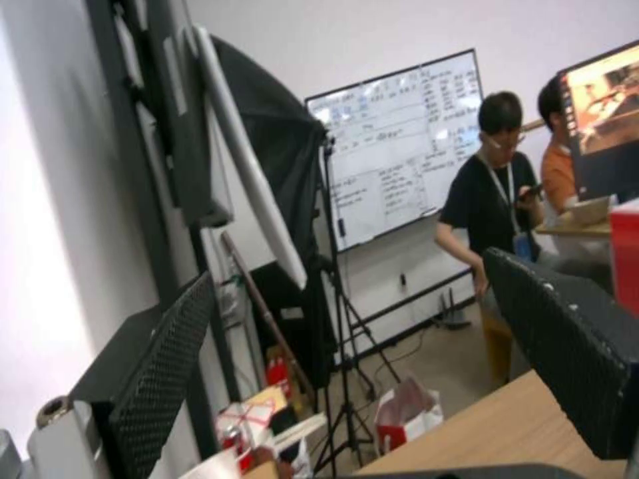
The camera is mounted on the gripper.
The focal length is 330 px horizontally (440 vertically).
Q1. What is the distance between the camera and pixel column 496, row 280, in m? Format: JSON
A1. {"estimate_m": 0.112}

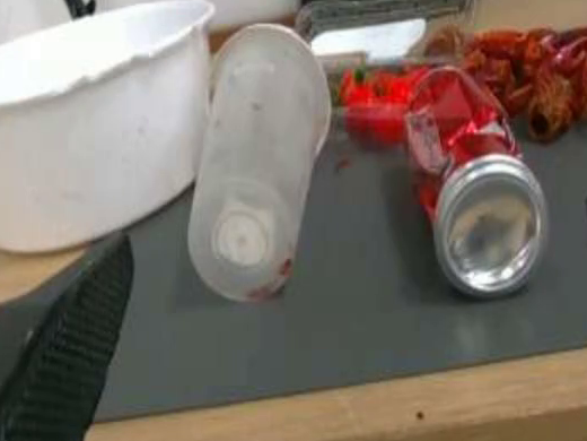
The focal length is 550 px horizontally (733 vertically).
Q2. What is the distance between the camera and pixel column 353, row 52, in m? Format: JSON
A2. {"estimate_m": 0.540}

